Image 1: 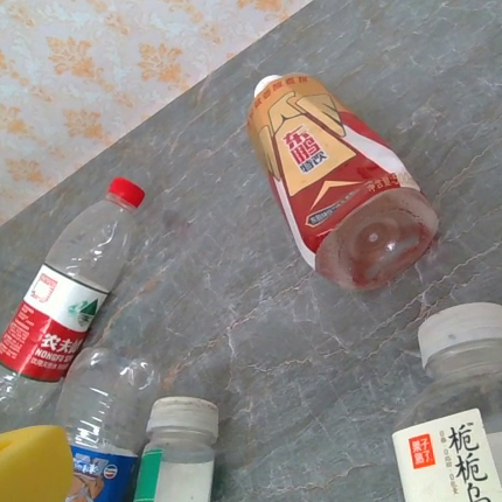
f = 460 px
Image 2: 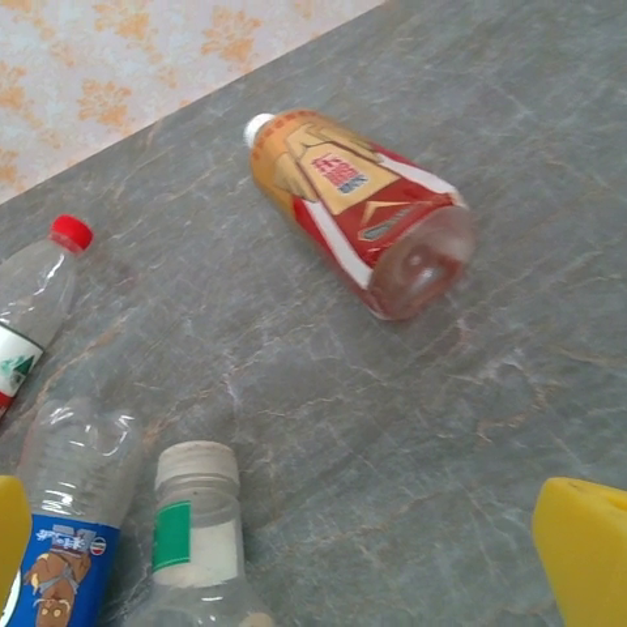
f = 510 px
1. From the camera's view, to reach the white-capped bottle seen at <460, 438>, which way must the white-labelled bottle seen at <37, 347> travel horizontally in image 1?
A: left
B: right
B
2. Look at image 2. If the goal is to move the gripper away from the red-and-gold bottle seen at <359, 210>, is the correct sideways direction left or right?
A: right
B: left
B
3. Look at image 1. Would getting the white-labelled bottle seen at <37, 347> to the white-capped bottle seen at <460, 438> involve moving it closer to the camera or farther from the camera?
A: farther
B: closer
B
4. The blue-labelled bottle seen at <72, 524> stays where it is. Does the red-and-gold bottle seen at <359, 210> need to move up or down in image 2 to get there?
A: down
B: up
A
